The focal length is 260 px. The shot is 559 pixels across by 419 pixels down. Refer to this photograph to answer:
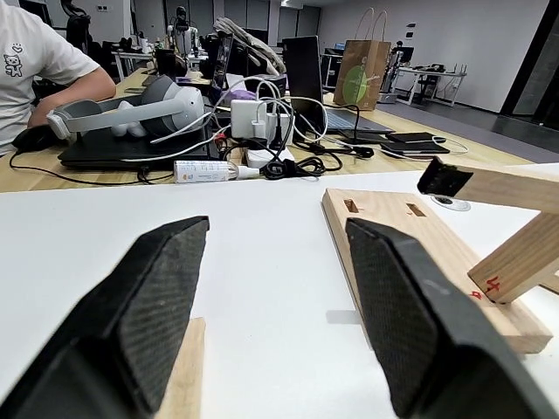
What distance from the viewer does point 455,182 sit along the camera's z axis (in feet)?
0.530

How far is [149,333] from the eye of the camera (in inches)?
2.42

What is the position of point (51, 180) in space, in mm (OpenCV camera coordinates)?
(-358, -57, 420)

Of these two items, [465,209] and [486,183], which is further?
[465,209]

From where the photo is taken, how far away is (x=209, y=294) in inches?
9.61

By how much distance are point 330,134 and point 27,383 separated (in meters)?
0.840

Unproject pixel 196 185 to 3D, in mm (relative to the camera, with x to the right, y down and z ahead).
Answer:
(-132, -50, 430)

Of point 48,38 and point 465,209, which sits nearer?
point 465,209

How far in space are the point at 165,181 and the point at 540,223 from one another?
1.525 feet

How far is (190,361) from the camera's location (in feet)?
0.555

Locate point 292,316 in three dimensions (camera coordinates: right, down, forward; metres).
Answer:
(0.012, 0.087, 0.230)

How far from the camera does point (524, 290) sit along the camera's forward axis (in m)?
0.219

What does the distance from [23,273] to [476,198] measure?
0.381 m

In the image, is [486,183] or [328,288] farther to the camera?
[328,288]

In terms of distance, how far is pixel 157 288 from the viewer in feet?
0.212

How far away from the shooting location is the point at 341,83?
1292mm

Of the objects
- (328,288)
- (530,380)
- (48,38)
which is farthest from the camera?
(48,38)

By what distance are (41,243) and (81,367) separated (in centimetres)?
32.1

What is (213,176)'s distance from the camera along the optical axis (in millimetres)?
437

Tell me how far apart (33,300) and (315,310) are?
0.797ft

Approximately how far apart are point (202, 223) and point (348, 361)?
0.169 meters

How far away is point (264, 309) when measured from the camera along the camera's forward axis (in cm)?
23.5

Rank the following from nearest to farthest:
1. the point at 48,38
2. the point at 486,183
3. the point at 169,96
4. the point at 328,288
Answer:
1. the point at 486,183
2. the point at 328,288
3. the point at 169,96
4. the point at 48,38
